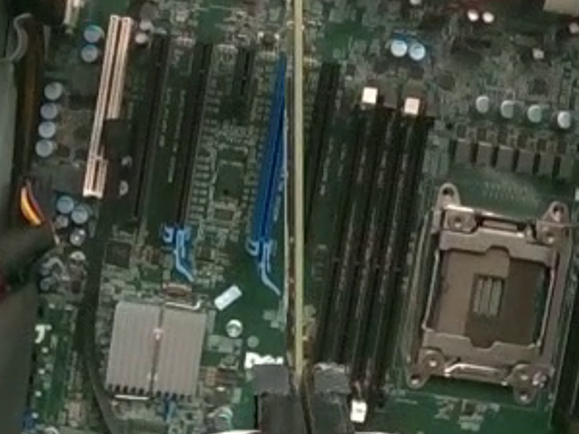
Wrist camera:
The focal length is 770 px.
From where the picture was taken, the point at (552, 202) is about 384 mm away.
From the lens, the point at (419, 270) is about 380 mm away.
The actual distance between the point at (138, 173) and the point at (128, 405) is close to 115 mm.
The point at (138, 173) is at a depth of 358 mm.
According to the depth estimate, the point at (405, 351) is 386 mm from the camera.
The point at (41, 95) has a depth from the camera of 354 mm.
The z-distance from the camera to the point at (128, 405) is 380 mm.
